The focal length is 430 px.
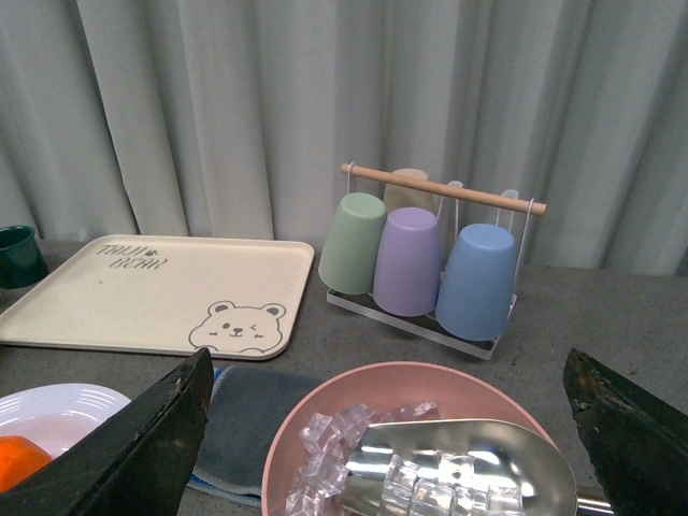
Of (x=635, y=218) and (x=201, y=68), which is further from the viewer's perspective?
(x=635, y=218)

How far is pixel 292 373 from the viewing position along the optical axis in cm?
45.7

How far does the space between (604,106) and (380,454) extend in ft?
1.81

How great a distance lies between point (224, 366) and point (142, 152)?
0.36m

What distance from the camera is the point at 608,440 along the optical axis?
85 mm

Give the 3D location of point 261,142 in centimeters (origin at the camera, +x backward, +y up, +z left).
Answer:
(-63.8, 18.0, 12.3)

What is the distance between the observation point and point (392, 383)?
0.36m

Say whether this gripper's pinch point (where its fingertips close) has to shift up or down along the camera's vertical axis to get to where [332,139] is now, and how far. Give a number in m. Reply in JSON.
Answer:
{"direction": "up", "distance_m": 0.198}

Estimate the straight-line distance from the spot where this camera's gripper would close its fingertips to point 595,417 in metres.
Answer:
0.05

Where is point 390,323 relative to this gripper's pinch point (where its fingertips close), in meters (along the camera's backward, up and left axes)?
(-0.456, -0.055, -0.052)

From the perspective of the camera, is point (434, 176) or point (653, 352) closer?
point (653, 352)

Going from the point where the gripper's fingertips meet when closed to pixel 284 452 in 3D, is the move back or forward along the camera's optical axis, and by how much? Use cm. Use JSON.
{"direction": "forward", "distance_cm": 20.2}

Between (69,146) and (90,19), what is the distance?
0.655 feet

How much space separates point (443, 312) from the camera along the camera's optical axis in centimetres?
46.4

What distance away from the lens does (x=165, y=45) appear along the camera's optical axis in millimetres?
594

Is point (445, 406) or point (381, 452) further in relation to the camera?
point (445, 406)

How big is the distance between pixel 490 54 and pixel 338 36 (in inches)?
8.31

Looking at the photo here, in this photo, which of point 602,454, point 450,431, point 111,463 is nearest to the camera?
point 111,463

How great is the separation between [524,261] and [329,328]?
14.77 inches

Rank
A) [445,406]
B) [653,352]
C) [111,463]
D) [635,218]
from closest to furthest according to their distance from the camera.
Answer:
[111,463] < [445,406] < [653,352] < [635,218]

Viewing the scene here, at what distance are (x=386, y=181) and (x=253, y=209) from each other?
25.4cm

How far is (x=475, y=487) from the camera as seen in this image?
0.906ft

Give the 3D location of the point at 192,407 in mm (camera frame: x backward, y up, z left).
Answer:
(-88, -30, 31)

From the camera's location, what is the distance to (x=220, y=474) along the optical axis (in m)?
0.37

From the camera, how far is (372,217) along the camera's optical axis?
473mm

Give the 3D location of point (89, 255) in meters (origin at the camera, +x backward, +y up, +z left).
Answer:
(-0.708, 0.013, 0.424)

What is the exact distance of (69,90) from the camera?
60.1 centimetres
